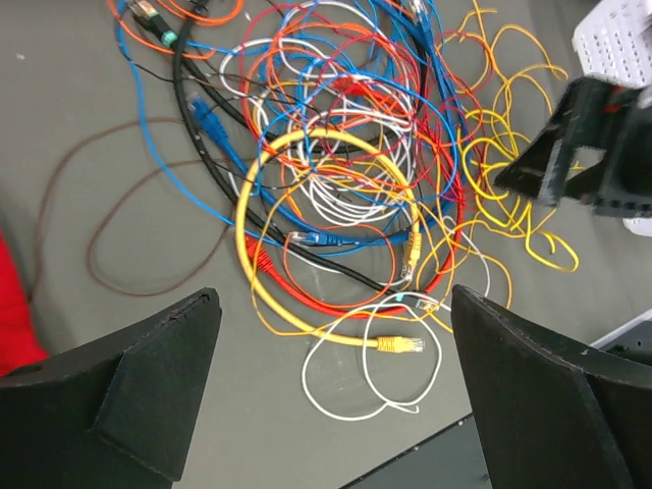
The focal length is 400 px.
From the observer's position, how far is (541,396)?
0.273ft

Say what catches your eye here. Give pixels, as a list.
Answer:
- cables (336, 173)

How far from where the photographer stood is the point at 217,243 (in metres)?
0.305

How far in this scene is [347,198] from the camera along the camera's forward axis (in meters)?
0.348

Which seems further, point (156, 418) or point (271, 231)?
point (271, 231)

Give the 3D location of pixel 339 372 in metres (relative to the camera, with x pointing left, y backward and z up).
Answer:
(-0.007, -0.334, -0.107)

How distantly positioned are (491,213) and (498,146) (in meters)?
0.073

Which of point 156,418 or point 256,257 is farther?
point 256,257

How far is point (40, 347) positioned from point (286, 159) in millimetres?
213

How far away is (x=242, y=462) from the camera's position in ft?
0.973

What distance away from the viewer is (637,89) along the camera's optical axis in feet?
0.944

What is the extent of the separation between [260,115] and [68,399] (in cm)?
29.1

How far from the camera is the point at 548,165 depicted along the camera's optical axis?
1.030ft

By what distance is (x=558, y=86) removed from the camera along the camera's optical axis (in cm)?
48.7

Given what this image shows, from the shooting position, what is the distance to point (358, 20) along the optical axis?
0.376 metres

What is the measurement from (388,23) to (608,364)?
15.58 inches

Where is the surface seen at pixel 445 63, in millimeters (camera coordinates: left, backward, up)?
(-120, -415, 190)
